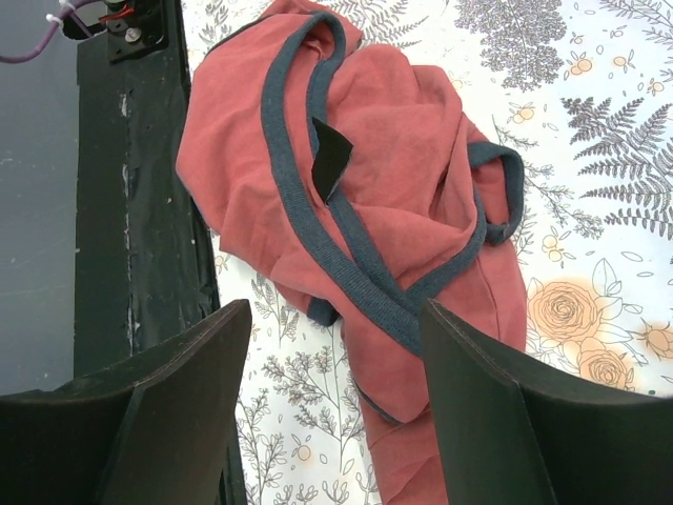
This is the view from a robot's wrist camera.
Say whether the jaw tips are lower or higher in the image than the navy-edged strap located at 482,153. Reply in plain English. In the image, the jaw tips appear lower than the navy-edged strap located at 482,153.
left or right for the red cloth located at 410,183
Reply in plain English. Aligning the TCP with the red cloth located at 410,183 requires a shift to the right.
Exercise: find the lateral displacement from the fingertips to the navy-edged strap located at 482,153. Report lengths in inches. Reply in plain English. I need to move sideways to line up with the navy-edged strap located at 482,153, and the move is 4 inches to the right.
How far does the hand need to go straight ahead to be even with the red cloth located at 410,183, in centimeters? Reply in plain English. Moving straight along its axis, the tool tip reaches the level of the red cloth located at 410,183 after 11 centimeters.
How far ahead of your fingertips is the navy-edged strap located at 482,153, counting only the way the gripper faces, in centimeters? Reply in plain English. To be level with the navy-edged strap located at 482,153, the gripper must still advance 14 centimeters.
